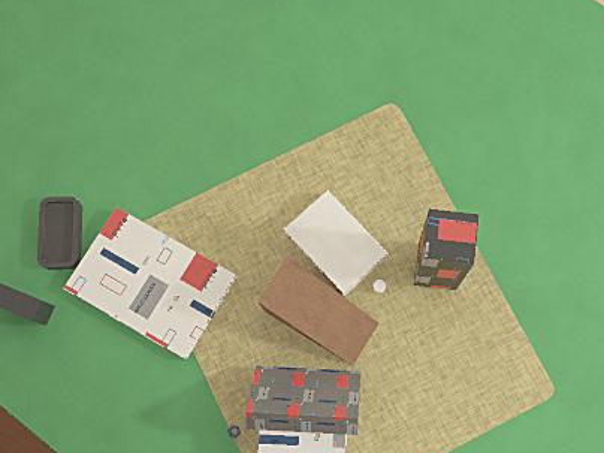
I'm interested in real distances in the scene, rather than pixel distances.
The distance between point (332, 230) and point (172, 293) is 25 cm.
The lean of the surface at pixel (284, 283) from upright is 58 deg.
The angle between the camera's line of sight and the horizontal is 74 deg.
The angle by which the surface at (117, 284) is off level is 0 deg.
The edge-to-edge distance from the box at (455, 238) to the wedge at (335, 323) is 7 cm.
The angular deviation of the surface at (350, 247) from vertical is 90 deg.
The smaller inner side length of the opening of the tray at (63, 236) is 4 cm.
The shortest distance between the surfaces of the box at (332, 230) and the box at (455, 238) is 4 cm.
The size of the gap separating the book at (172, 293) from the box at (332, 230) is 9 cm.
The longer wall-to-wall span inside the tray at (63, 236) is 9 cm.
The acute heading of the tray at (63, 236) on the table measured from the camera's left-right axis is 89 deg.
